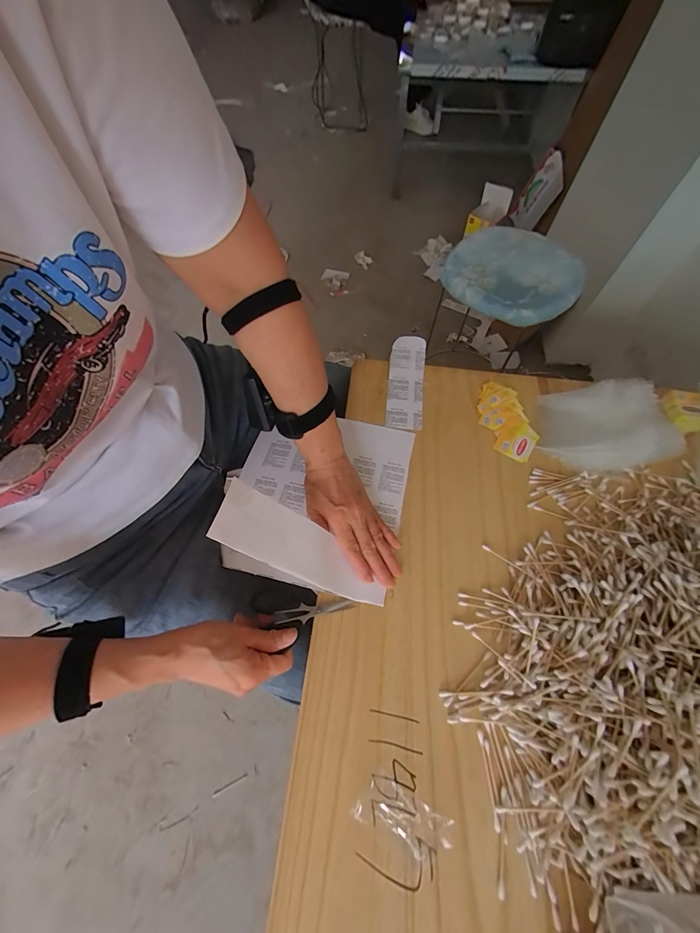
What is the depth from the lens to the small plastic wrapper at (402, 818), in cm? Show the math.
Edges: (365, 793), (449, 849)
Physical size parallel to the image plane ≈ 8.9 cm
Size in the image = √((449 - 365)² + (849 - 793)²) = 101 px
Focal length ≈ 340 px
Distance = focal length × physical size / size in the image = 340 × 8.9 / 101 = 30.0 cm
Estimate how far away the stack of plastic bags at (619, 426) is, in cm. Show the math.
Edges: (538, 446), (664, 414)
Physical size parallel to the image plane ≈ 17.9 cm
Size in the image = √((664 - 538)² + (446 - 414)²) = 130 px
Distance = focal length × physical size / size in the image = 340 × 17.9 / 130 = 46.8 cm
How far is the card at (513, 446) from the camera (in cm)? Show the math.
Edges: (497, 437), (531, 454)
Physical size parallel to the image plane ≈ 5.3 cm
Size in the image = √((531 - 497)² + (454 - 437)²) = 38 px
Distance = focal length × physical size / size in the image = 340 × 5.3 / 38 = 47.4 cm
